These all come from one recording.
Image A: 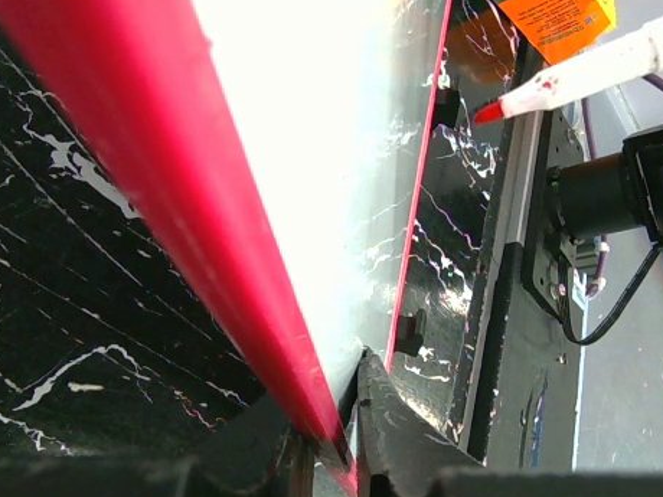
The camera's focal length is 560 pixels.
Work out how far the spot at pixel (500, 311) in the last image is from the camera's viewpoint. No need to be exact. 386 millimeters
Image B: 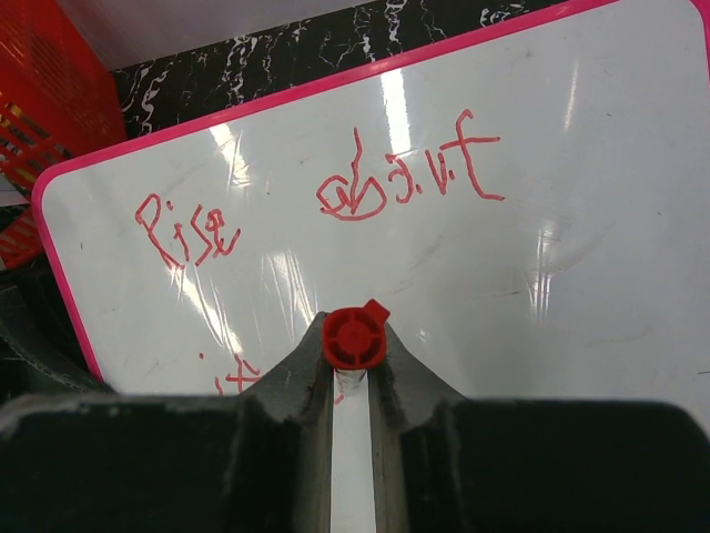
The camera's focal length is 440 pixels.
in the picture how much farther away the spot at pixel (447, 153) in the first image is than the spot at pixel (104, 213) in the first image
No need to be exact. 182 millimeters
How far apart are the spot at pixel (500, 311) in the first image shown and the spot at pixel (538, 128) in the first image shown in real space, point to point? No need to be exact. 175 millimeters
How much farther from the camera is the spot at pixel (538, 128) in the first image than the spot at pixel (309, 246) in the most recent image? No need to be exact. 242 millimeters
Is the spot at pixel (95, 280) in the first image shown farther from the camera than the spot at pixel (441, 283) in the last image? No
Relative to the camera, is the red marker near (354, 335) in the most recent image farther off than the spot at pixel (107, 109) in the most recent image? No
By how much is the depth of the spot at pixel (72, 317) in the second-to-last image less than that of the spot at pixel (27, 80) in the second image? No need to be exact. 176 millimeters
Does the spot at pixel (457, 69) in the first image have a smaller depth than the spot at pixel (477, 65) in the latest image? No
